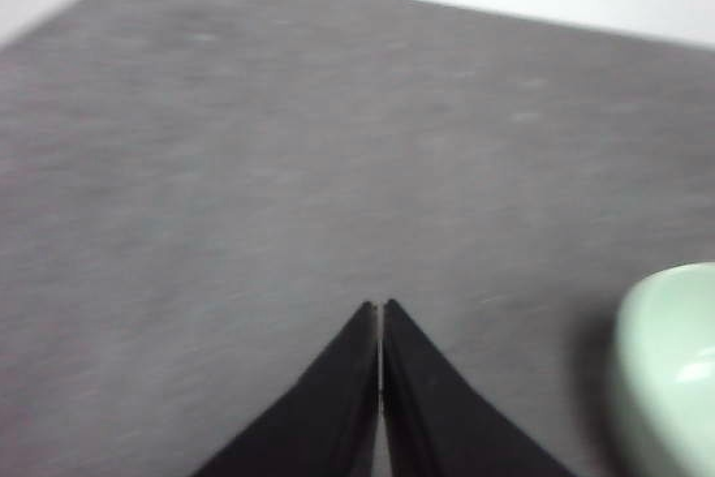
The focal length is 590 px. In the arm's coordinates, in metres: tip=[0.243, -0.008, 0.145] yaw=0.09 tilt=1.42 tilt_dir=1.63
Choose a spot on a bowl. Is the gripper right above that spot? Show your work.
Bowl: at (700, 361)
Where the gripper would land: below the picture
Offset right in the picture ≈ 0.167 m
Offset up in the picture ≈ 0.105 m
Picture right, in the arm's axes = (cos(yaw), sin(yaw)) = (cos(0.09), sin(0.09)) = (0.996, 0.090)
Picture up, in the arm's axes = (-sin(yaw), cos(yaw)) = (-0.090, 0.996)
Move = offset right * picture right + offset up * picture up = 0.167 * (0.996, 0.090) + 0.105 * (-0.090, 0.996) = (0.157, 0.120) m
New position = tip + move = (0.243, -0.008) + (0.157, 0.120) = (0.400, 0.112) m
Length of the move = sqrt(0.157^2 + 0.120^2) = 0.198 m
Lined up (within 0.02 m)? 0.198 >= 0.02, so no
